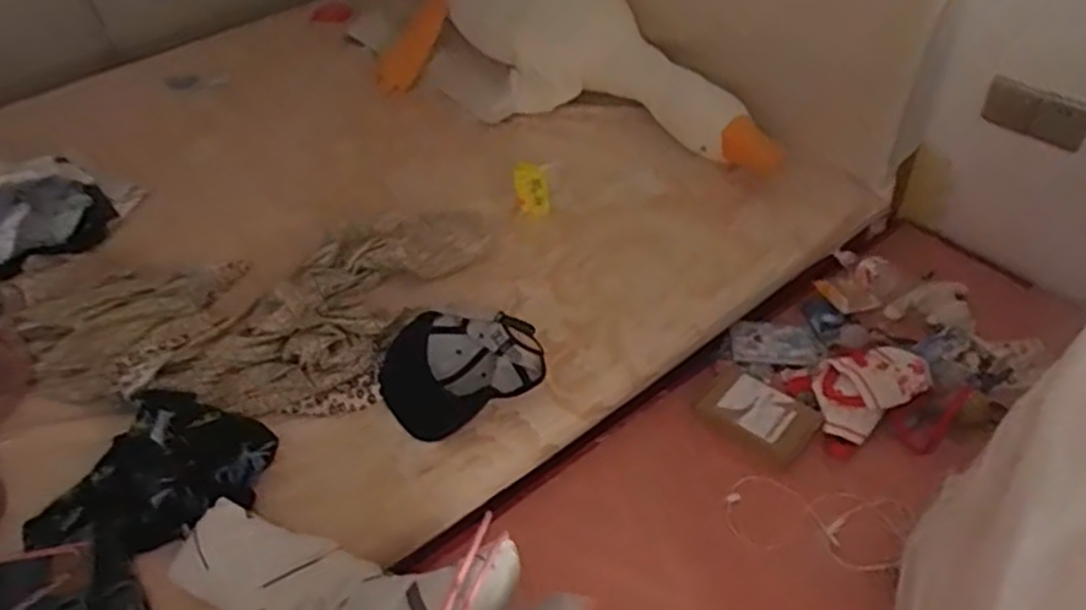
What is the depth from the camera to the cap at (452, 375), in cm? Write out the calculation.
Edge pixels: (378, 375), (546, 375)
Real size across the view ≈ 26.8 cm
Size in the image = 546 − 378 = 168 px
Focal length ≈ 770 px
Depth = focal length × real size / size in the image = 770 × 26.8 / 168 = 122.8 cm
